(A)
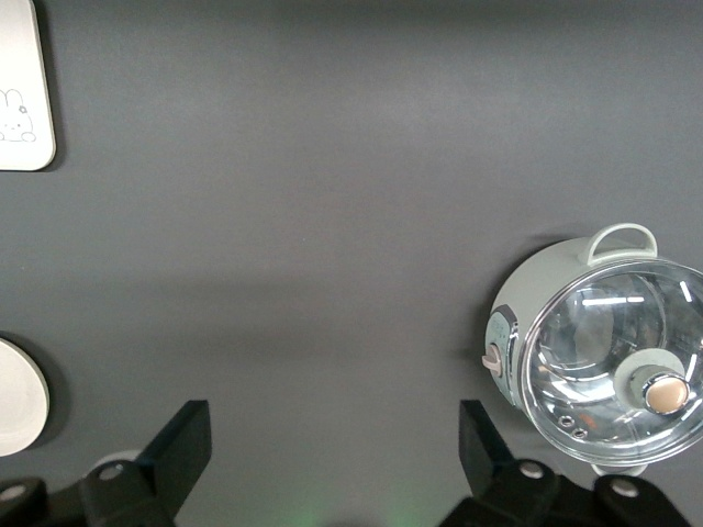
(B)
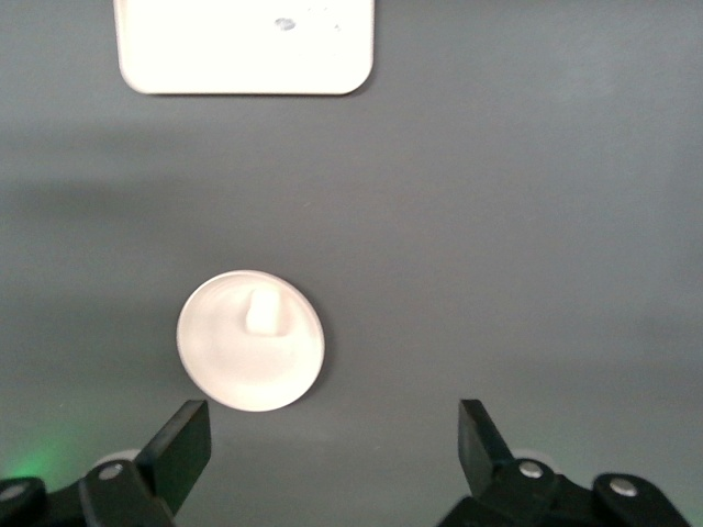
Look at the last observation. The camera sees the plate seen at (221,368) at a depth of 23.4 inches.
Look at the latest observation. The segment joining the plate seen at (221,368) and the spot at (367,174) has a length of 13.2 inches.
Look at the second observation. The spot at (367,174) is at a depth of 20.8 inches.
